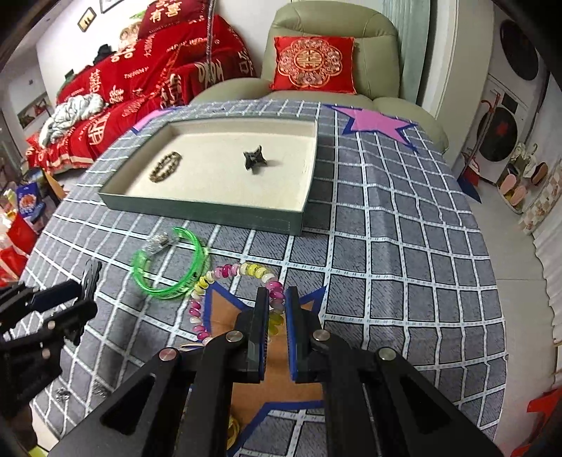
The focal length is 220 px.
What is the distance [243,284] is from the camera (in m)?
0.188

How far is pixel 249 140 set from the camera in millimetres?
327

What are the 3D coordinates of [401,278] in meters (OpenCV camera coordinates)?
(0.122, 0.037, 0.181)

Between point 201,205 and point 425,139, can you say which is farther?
point 425,139

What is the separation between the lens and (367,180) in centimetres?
26.3

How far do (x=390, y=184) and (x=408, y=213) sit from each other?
0.050 m

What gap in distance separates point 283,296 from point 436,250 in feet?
0.647

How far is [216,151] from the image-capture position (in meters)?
0.313

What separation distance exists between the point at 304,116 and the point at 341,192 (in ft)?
0.771

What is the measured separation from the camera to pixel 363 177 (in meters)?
0.267

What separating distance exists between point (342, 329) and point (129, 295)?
20.7 centimetres

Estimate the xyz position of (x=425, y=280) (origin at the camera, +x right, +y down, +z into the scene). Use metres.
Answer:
(0.154, 0.041, 0.179)

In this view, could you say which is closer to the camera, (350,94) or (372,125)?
(372,125)

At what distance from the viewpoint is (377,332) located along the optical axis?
0.510ft

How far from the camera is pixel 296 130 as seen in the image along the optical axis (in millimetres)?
324

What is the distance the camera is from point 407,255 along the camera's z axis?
0.645 feet

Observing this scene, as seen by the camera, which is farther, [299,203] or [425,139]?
[425,139]

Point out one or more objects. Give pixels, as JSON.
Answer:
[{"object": "small silver chain", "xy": [63, 394]}]
